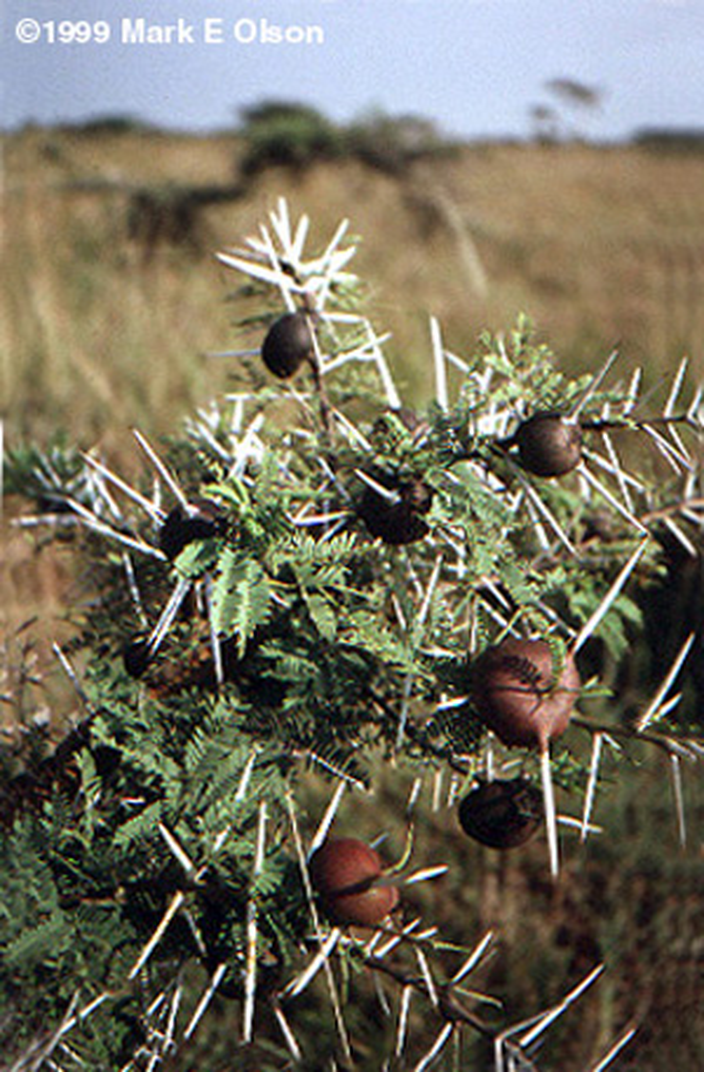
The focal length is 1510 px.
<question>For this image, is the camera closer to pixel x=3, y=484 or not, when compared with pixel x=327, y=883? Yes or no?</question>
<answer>No.</answer>
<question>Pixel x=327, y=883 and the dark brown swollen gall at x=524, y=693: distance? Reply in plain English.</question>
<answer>My estimate is 8.0 centimeters.</answer>
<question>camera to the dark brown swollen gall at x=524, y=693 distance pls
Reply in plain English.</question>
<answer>Maybe 42.0 centimeters.</answer>
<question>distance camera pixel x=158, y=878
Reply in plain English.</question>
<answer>The depth is 43.6 centimeters.</answer>
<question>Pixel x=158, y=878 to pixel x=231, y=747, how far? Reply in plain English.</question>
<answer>It comes to 4.3 centimeters.</answer>
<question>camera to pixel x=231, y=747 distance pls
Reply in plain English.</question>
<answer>Looks like 44.8 centimeters.</answer>
